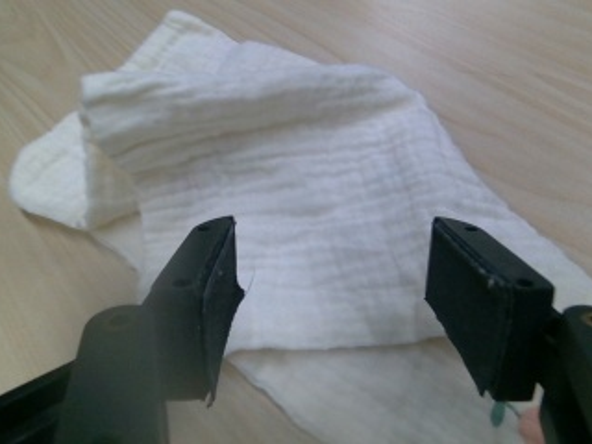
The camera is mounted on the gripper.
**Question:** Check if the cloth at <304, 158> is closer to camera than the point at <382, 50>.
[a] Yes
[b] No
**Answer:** a

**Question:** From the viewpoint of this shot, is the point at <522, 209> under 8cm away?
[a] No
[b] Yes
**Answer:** a

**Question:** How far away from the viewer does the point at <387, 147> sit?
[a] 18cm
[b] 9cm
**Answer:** a

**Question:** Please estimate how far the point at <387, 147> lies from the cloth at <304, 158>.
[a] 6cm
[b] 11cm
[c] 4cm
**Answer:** c

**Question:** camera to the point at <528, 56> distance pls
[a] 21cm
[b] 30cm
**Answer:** a

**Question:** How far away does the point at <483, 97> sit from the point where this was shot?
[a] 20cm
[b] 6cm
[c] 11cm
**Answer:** a

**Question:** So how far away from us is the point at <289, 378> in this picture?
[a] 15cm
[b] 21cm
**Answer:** a

